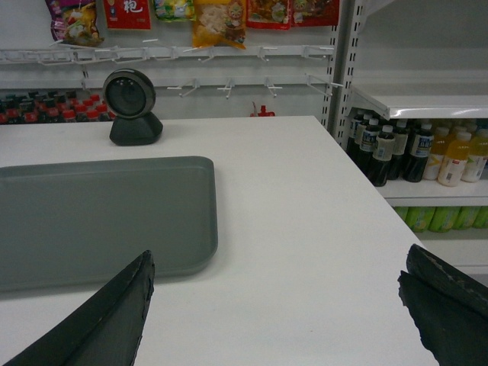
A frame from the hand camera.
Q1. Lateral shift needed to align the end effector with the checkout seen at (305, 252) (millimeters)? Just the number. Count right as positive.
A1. 49

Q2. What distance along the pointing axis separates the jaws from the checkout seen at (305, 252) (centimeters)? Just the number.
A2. 18.1

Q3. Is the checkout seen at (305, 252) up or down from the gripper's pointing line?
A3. down

